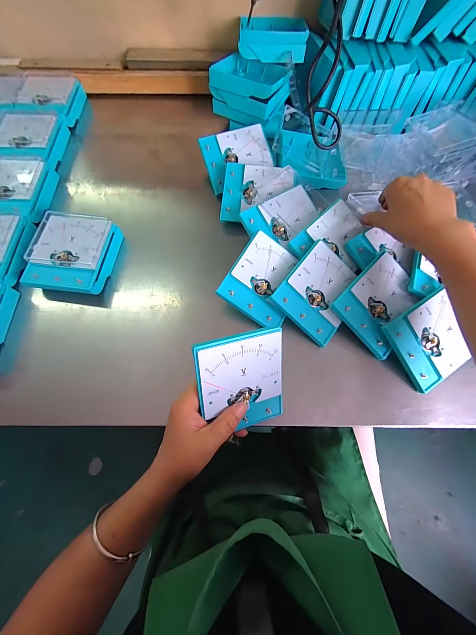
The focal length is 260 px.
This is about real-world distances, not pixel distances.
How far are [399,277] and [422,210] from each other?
0.289ft

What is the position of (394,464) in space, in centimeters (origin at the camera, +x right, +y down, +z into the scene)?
(61.1, 57.5, 102.1)

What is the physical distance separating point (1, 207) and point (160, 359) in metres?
0.344

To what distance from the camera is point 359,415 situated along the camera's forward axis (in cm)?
32.0

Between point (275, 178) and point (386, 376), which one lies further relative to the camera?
point (275, 178)

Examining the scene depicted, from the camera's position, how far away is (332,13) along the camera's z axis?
1.455 ft

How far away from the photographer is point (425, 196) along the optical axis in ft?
0.981

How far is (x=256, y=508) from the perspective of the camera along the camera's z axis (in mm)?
349

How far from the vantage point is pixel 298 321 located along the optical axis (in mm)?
342

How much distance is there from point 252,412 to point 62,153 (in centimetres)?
56.2

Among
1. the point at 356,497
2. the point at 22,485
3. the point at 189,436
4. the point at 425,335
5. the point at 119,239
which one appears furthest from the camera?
the point at 22,485

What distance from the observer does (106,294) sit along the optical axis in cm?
38.9

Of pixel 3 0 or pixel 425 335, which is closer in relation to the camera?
pixel 425 335

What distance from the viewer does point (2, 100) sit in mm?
485

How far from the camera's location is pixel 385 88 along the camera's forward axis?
42.8 cm

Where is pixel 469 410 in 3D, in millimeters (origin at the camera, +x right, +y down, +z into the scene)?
(287, 115, 324)

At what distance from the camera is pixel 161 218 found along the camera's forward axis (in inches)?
16.91

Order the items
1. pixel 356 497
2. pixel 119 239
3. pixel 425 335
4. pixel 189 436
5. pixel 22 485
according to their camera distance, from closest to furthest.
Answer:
1. pixel 189 436
2. pixel 425 335
3. pixel 119 239
4. pixel 356 497
5. pixel 22 485

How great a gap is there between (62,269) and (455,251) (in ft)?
1.543

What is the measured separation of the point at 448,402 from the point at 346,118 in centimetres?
49.1

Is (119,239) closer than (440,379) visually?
No

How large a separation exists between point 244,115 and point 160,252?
0.290 metres

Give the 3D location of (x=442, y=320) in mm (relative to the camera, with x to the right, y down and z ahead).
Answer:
(258, 3, 330)
